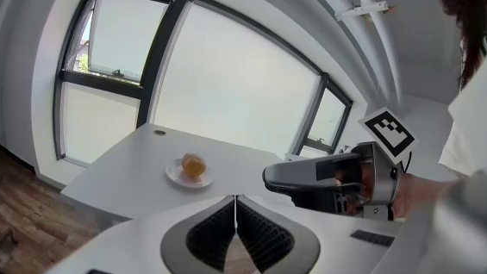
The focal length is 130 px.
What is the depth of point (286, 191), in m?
0.120
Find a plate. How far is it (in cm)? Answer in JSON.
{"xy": [175, 171], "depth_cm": 35.4}
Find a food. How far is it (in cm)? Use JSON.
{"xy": [194, 166], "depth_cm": 34.6}
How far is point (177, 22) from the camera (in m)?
0.749
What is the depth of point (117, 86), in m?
0.739
